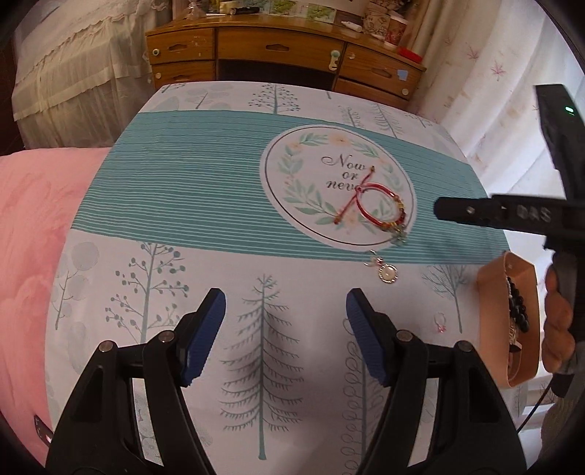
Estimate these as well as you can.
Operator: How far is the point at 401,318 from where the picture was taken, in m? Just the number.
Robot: 0.181
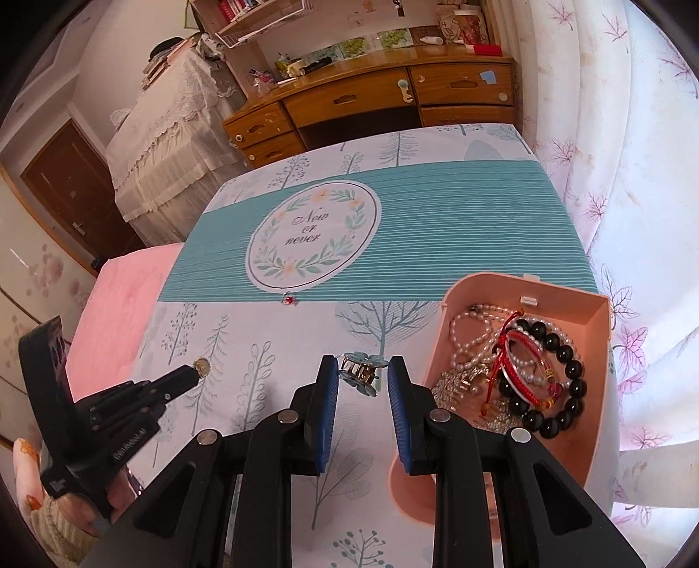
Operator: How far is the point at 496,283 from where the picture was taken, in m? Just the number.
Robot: 0.186
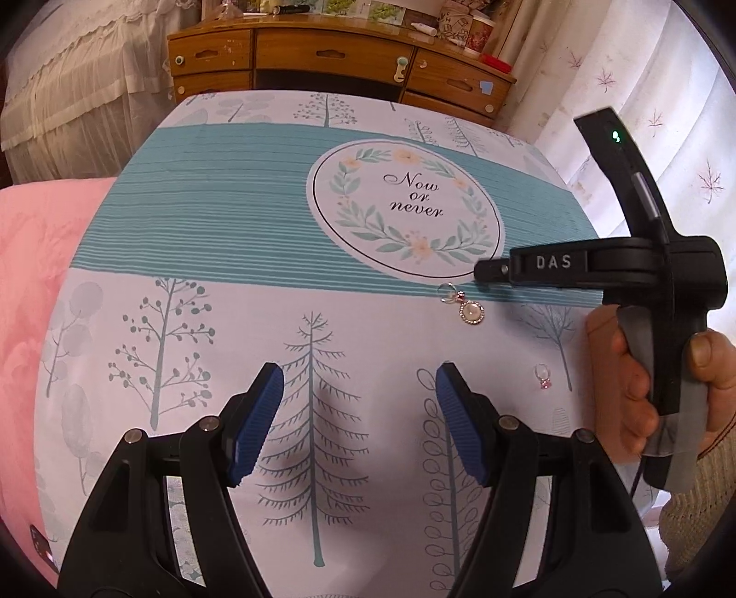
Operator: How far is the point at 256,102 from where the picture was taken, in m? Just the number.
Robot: 0.325
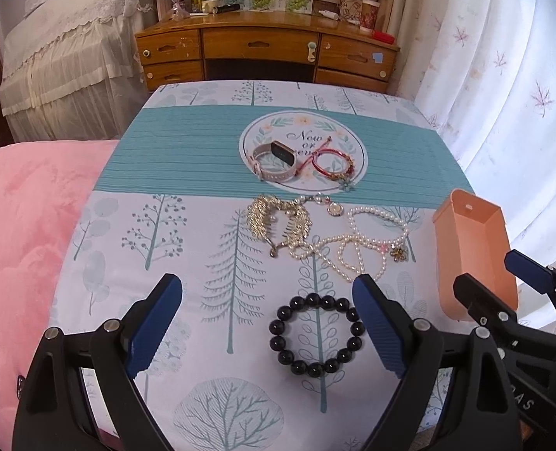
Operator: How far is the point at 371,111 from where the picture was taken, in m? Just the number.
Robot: 0.445
